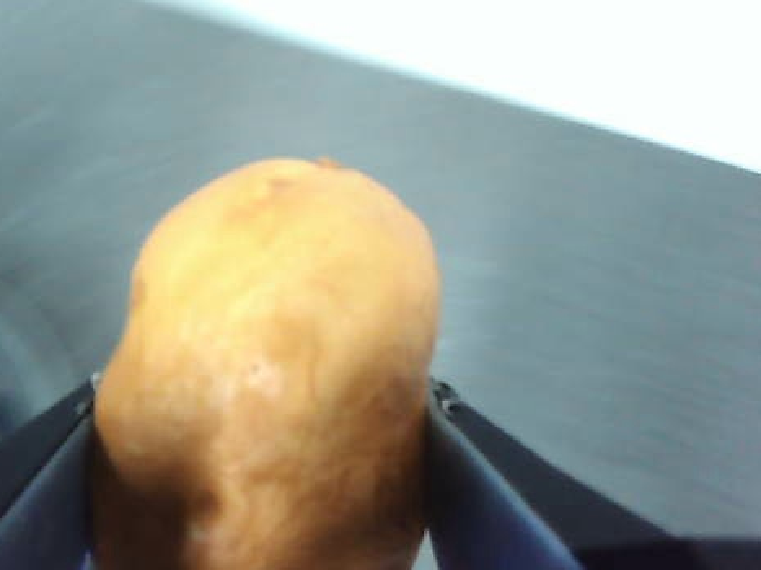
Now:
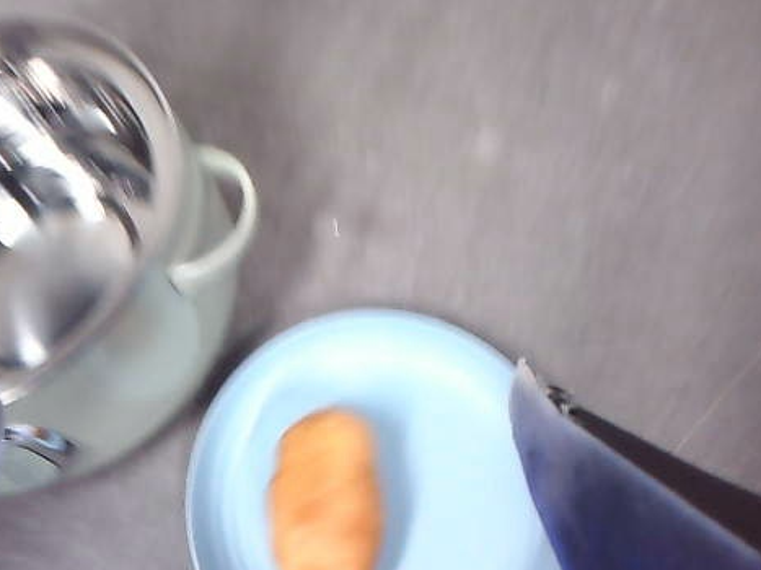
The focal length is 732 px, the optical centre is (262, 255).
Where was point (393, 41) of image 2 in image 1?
hidden
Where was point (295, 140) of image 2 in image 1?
hidden
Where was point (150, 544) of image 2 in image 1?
out of view
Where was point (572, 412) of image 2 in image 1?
on the gripper
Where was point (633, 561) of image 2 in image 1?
on the gripper
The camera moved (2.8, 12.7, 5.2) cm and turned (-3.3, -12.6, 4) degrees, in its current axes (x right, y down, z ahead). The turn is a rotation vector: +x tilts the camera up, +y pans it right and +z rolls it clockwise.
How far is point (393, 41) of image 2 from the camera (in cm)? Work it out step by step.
Match in image 1: hidden, so can't triangulate
Depth by eye ≈ 54.3 cm
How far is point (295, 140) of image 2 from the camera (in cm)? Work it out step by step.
Match in image 1: hidden, so can't triangulate
Depth by eye ≈ 52.2 cm
